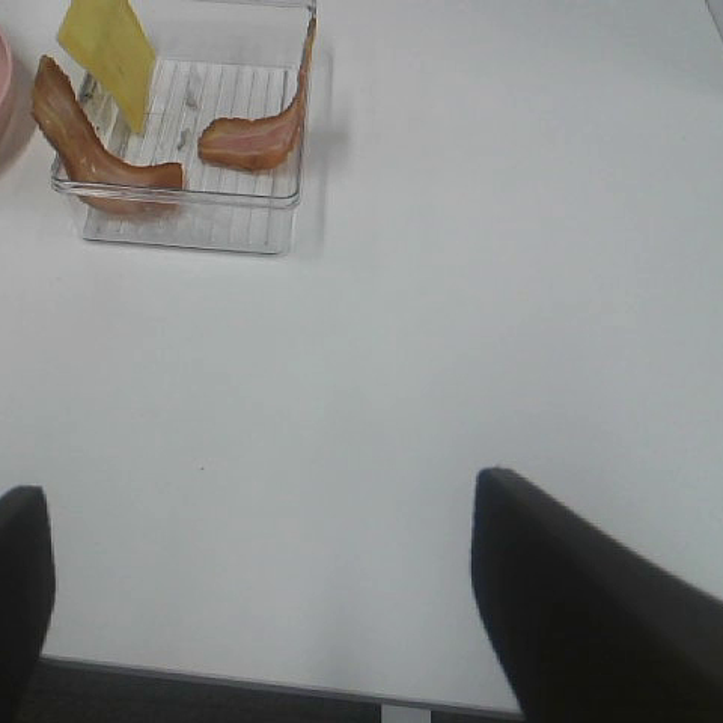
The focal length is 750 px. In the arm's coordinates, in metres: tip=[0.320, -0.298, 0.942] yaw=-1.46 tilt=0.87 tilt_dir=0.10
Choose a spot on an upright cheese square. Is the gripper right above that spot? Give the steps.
Upright cheese square: pixel (109, 51)
Where the gripper would land: (234, 664)
Gap right in the image ≈ -0.076 m
Gap up in the image ≈ 0.337 m
Image right, in the arm's axes = (cos(yaw), sin(yaw)) = (cos(-1.46), sin(-1.46)) = (0.111, -0.994)
Image up, in the arm's axes = (-sin(yaw), cos(yaw)) = (0.994, 0.111)
Move = gap right × image right + gap up × image up = -0.076 × (0.111, -0.994) + 0.337 × (0.994, 0.111) = (0.327, 0.113) m
Target = tip + move = (0.320, -0.298) + (0.327, 0.113) = (0.647, -0.185) m
Length of the move = √(0.327² + 0.113²) = 0.346 m
Lined up (within 0.02 m)? 0.346 ≥ 0.02, so no
